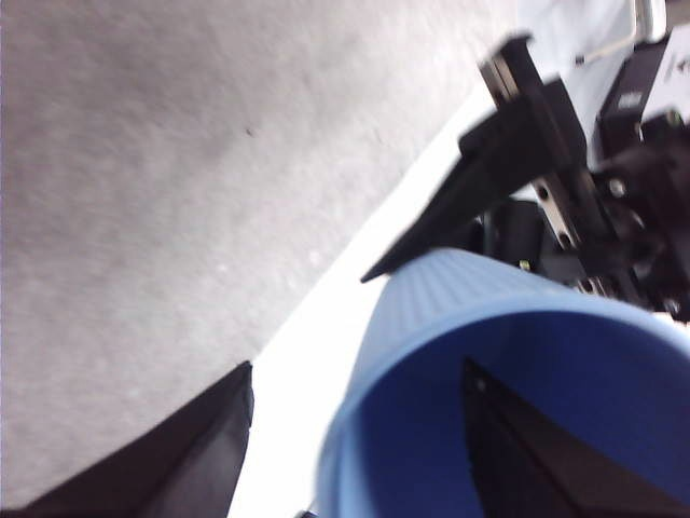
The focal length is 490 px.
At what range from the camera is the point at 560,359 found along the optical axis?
0.147 m

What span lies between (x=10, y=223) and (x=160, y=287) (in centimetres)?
8.3

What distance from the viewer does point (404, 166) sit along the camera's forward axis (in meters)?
0.484

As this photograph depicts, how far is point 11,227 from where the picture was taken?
23.6cm

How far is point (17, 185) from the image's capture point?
0.782ft

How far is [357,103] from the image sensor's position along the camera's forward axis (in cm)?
42.8

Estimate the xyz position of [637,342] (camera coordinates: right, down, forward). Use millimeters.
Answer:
(64, 19, 114)

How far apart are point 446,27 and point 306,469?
18.45 inches

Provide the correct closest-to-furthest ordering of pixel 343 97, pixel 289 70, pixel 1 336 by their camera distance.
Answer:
1. pixel 1 336
2. pixel 289 70
3. pixel 343 97

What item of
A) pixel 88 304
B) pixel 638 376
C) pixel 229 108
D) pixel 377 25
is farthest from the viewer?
pixel 377 25

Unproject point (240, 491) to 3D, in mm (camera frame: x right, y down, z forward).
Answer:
(-81, 161, 340)

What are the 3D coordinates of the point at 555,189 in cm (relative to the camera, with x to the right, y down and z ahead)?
(8.5, -3.0, 21.1)

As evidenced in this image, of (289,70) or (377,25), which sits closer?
(289,70)

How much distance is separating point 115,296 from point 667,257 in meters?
0.273

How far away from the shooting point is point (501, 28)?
649mm

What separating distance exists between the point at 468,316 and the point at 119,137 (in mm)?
253

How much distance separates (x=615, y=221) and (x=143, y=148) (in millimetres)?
250

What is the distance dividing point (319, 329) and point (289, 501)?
0.130 m

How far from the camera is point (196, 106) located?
0.311 meters

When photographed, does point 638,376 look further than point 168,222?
No

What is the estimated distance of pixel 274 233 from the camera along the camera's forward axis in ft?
1.178

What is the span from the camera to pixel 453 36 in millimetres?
552

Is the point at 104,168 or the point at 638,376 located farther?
the point at 104,168
